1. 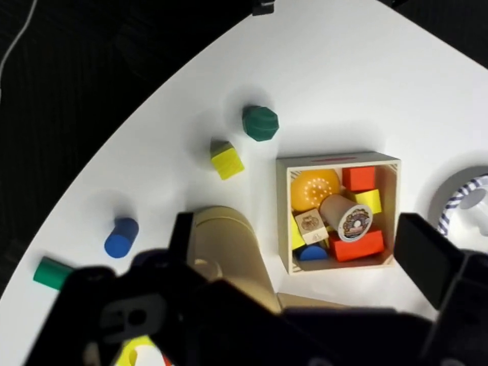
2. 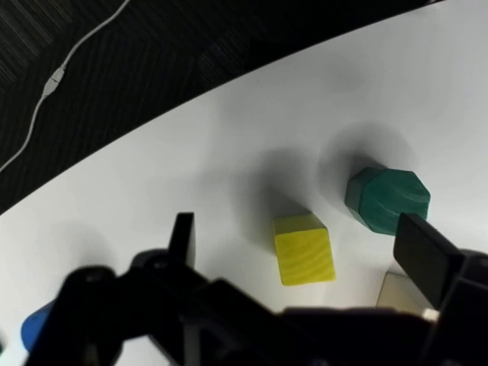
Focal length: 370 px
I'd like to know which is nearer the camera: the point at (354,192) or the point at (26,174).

the point at (354,192)

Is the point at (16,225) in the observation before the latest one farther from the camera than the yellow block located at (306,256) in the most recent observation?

yes

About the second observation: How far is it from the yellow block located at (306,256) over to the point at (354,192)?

5.4 centimetres

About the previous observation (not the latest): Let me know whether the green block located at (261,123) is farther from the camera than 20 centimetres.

yes

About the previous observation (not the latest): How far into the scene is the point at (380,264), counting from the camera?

47.4 centimetres

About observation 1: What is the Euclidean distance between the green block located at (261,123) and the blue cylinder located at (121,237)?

20.4 centimetres

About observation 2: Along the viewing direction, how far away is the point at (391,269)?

26.2 centimetres

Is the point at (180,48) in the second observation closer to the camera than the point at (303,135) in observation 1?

no

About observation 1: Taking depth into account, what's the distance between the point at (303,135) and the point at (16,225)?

113.6 centimetres

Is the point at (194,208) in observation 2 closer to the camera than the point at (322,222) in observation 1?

yes

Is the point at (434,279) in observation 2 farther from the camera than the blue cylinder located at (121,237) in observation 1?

no

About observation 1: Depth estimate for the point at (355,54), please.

46.4 centimetres

